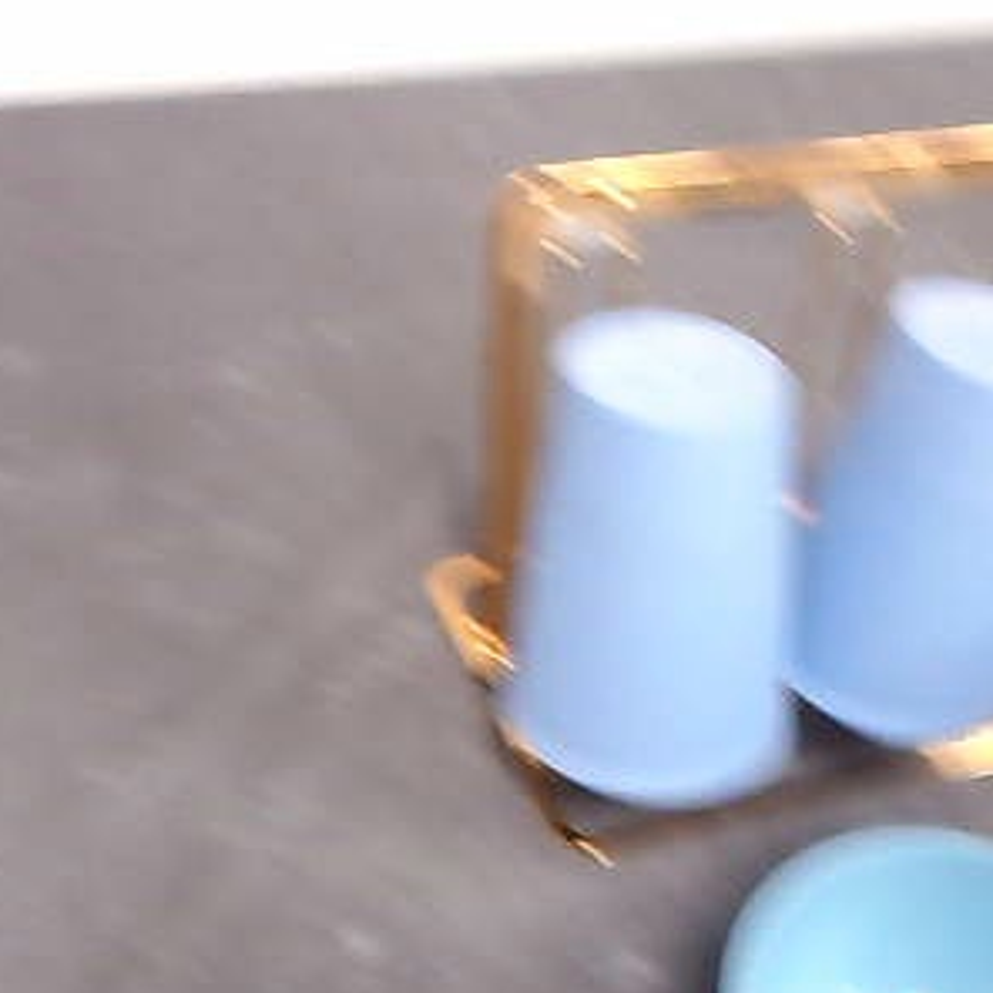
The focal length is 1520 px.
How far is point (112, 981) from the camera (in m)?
0.413
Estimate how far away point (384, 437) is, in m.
0.586
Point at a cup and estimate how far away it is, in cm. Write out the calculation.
Pixel: (655, 565)
Endpoints: (646, 803), (652, 306)
Apparent size = sqrt((652 - 646)^2 + (803 - 306)^2) = 497 px
Physical size ≈ 13.3 cm
Depth = focal length * physical size / apparent size = 1520 * 13.3 / 497 = 40.7 cm
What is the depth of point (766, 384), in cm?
38.6
